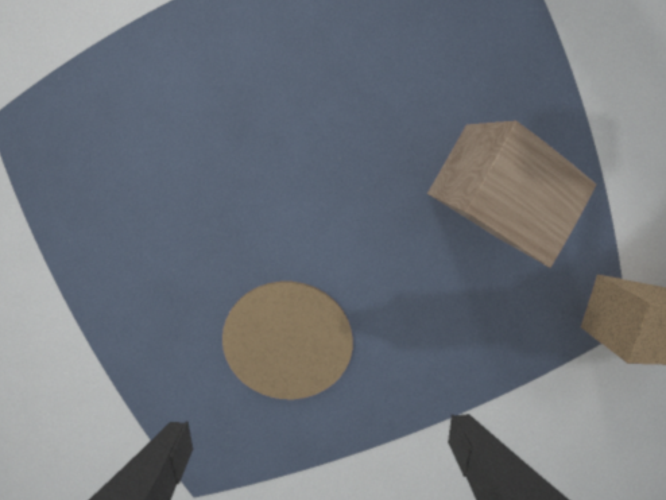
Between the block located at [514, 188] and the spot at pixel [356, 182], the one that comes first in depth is the block located at [514, 188].
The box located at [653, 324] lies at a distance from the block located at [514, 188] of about 15.6 cm.
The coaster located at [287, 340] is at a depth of 29.8 cm.
